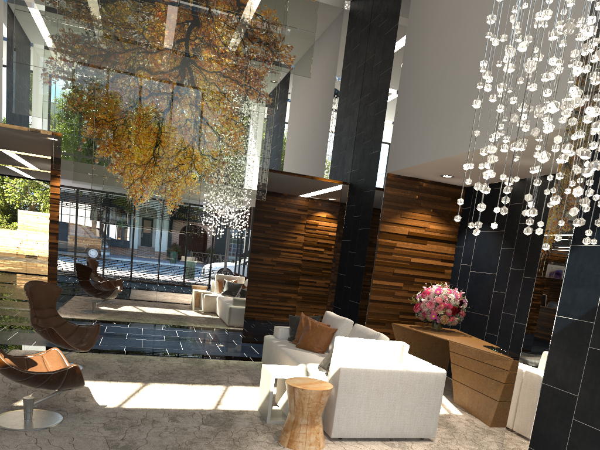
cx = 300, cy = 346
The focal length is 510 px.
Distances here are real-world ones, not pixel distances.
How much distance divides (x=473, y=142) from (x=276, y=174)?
3.99m

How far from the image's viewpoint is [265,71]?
6.74 metres

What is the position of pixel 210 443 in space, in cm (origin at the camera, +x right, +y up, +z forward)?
(-70, -76, 396)

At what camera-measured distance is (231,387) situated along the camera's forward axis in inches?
222

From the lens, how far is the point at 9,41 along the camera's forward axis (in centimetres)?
662

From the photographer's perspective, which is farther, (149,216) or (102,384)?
(149,216)

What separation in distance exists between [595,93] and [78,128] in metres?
5.59

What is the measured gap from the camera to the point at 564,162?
221cm

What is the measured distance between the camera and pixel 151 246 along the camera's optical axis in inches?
301

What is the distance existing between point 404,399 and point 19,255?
48.0 ft

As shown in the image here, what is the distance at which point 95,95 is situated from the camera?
20.4 ft

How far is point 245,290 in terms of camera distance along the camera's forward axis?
820 cm

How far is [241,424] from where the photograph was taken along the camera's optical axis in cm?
448

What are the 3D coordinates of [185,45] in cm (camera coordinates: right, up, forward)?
(-145, 381, 640)

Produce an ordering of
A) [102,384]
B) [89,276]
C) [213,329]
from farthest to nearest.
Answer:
[213,329] > [89,276] > [102,384]

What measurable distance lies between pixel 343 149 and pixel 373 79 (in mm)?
1082

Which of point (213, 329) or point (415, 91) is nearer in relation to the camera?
point (415, 91)

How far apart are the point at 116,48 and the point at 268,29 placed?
1965 mm

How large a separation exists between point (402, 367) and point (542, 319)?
3.96 feet

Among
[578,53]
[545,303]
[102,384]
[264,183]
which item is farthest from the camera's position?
[264,183]

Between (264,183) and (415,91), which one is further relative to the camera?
(264,183)

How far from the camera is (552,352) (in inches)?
160

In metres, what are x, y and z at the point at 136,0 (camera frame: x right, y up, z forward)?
(-1.99, 4.21, 6.15)
